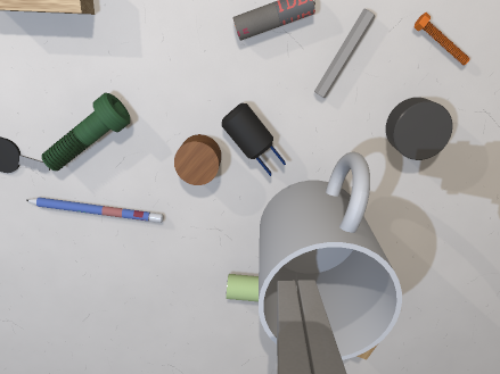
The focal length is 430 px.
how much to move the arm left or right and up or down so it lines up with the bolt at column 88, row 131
Left: 123 millimeters, up: 9 millimeters

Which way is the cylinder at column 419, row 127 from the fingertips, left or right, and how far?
Right: 99 millimeters

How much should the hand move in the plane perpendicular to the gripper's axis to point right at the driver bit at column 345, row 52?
Right: 49 millimeters, up: 57 millimeters

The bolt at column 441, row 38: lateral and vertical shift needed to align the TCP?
Right: 109 millimeters, up: 66 millimeters

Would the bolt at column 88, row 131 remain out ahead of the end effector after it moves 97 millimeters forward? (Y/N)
Y

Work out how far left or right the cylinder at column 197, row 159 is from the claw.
Left: 50 millimeters

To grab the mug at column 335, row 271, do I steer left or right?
Right

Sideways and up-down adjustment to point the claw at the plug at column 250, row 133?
Left: 14 millimeters, up: 8 millimeters

